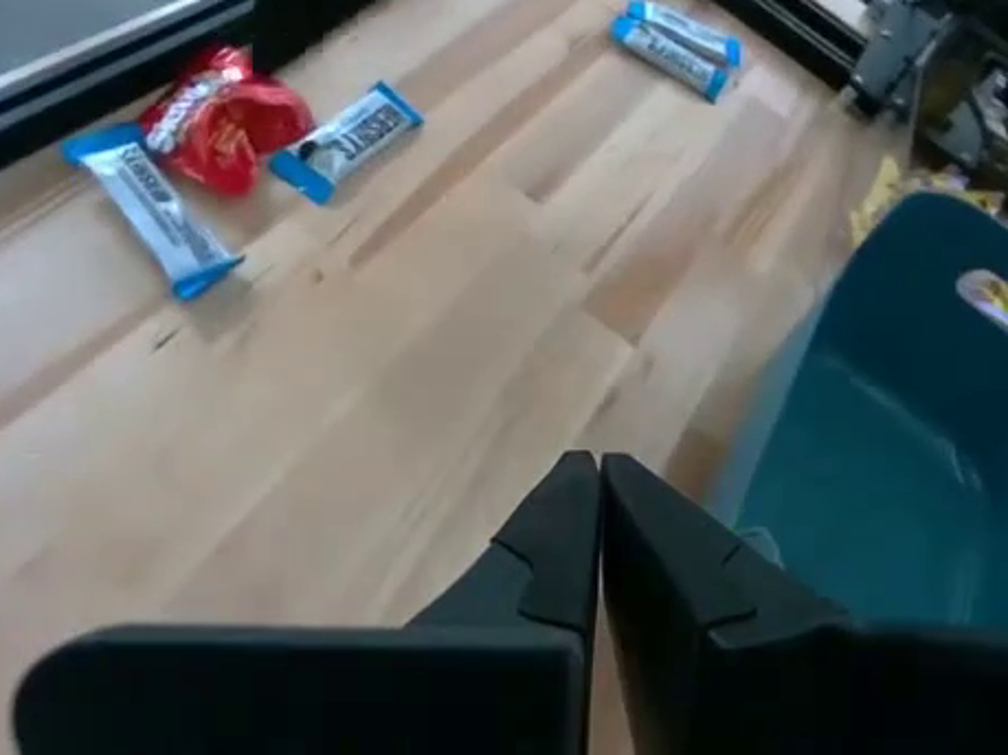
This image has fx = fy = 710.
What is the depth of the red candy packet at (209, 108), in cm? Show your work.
Real size ≈ 5.6 cm
Edges: (178, 77), (261, 160)
Size in the image = √((261 − 178)² + (160 − 77)²) = 117 px
Distance from the camera = focal length × real size / size in the image = 710 × 5.6 / 117 = 34.0 cm
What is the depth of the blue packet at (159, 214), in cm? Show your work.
Real size ≈ 8.7 cm
Edges: (95, 133), (213, 283)
Size in the image = √((213 − 95)² + (283 − 133)²) = 191 px
Distance from the camera = focal length × real size / size in the image = 710 × 8.7 / 191 = 32.3 cm
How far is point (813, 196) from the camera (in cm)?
51.7
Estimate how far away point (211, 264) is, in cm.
30.8
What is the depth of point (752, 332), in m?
0.424
